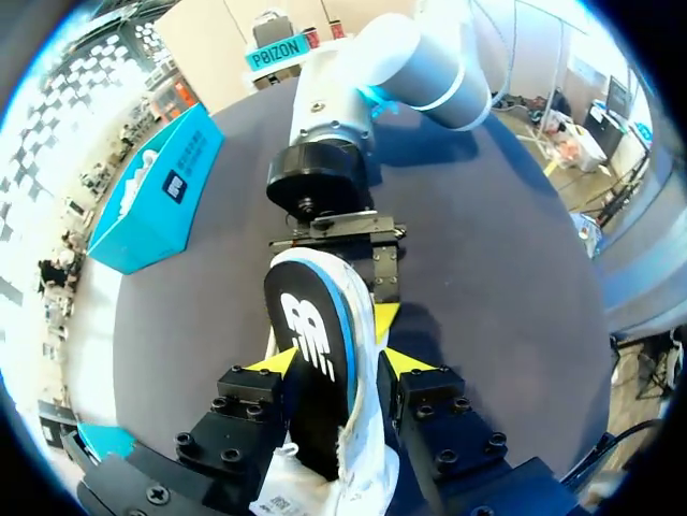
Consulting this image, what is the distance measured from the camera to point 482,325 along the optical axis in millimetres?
194

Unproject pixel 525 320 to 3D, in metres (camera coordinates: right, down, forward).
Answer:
(0.199, 0.062, 0.180)

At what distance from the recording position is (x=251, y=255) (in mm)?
299

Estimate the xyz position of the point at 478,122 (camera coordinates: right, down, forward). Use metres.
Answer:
(0.166, -0.172, 0.200)

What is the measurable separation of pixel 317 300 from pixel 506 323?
204mm

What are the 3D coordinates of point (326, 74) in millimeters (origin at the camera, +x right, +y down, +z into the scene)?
(-18, -230, 206)

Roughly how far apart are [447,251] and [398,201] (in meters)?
0.09

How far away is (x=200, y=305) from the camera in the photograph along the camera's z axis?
288mm

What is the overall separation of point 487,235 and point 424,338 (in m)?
0.14

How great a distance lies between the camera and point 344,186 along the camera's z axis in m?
0.16

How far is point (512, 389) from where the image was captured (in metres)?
0.16

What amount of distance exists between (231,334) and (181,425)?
19.3cm

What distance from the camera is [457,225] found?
24.4 centimetres

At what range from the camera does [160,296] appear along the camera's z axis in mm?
322

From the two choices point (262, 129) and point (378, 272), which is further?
point (262, 129)

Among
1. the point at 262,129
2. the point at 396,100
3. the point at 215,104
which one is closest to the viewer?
the point at 396,100

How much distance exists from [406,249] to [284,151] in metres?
0.17

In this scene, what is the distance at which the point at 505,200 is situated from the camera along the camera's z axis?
23.9 cm

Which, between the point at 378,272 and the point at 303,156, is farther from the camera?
the point at 378,272

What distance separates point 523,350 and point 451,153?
0.29 metres

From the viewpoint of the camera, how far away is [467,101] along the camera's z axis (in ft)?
0.58

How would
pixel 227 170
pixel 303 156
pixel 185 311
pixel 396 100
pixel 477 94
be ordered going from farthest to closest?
pixel 227 170 → pixel 185 311 → pixel 396 100 → pixel 477 94 → pixel 303 156

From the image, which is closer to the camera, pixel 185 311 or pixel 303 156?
pixel 303 156
